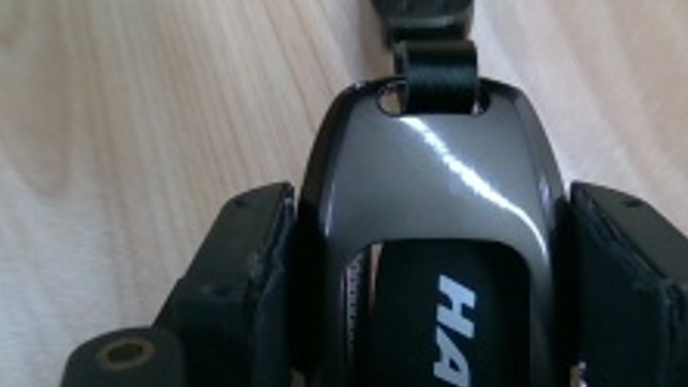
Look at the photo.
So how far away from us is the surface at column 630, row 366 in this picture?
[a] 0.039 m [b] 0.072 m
[b]
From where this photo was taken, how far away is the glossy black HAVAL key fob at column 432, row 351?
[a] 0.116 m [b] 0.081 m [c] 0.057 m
[b]
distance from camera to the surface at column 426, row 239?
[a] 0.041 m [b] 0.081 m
[b]
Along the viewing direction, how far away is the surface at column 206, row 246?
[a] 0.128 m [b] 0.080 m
[b]
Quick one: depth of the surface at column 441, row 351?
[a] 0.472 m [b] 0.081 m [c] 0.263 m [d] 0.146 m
[b]
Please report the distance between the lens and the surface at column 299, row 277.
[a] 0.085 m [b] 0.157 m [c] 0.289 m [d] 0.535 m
[a]
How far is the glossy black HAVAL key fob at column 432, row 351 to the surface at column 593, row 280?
0.021 m
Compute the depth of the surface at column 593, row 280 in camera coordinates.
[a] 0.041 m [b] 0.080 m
[b]
